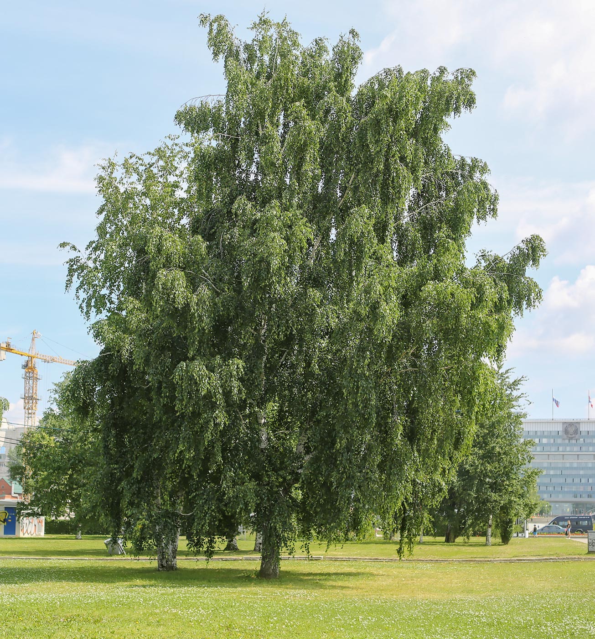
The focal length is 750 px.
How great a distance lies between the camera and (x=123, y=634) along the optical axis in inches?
569

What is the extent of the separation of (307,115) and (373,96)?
8.24 feet

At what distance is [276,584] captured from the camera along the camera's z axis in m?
24.8

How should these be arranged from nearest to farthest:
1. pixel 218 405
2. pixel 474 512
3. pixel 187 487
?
pixel 218 405, pixel 187 487, pixel 474 512

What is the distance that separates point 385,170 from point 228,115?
5928 millimetres

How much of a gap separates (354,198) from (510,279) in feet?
20.0

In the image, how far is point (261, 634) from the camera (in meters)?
14.4

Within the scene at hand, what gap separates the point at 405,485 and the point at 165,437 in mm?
7941

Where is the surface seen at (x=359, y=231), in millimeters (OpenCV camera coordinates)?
(1978, -2799, 23906)

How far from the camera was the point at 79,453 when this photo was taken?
157 feet

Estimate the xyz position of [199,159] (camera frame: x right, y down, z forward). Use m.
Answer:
(-3.49, -5.66, 26.53)

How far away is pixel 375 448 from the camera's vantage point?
2306 cm

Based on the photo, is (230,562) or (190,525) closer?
(190,525)

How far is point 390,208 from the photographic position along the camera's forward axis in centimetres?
2527

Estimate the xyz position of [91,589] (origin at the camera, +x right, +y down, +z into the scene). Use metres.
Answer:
(-5.95, 7.78, 21.62)

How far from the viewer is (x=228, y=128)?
26719 mm

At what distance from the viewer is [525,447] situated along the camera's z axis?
53438 mm

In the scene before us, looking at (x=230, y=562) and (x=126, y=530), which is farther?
(x=230, y=562)

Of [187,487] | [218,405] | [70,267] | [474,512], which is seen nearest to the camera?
[218,405]

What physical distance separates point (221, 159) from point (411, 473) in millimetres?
12575

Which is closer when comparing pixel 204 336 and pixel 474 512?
pixel 204 336

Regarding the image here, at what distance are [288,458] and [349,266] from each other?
677 centimetres

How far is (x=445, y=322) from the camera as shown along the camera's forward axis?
73.4 ft
